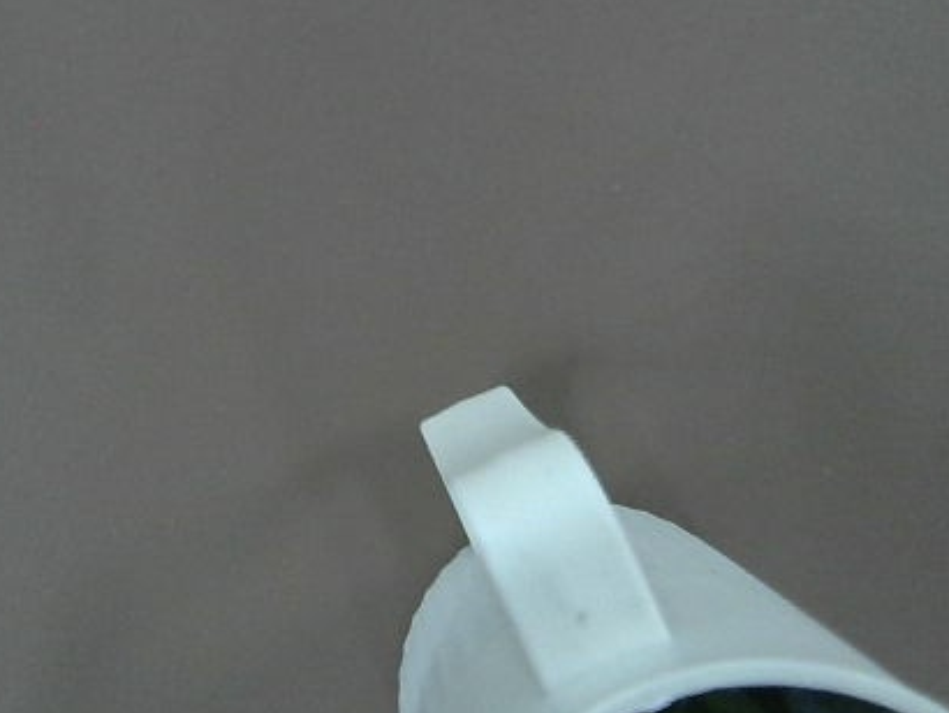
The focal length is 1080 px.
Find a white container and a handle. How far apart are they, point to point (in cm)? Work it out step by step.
White container: pixel (582, 614), depth: about 14.6 cm
Handle: pixel (531, 503), depth: about 14.8 cm
Gap across the image: about 1.6 cm
Depth gap = 14.8 - 14.6 = 0.2 cm
Total distance = sqrt(gap across the image^2 + depth gap^2) = sqrt(1.6^2 + 0.2^2) = 1.6 cm
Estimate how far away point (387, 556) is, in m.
0.22
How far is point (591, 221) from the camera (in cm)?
22.0
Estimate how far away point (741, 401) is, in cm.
22.1
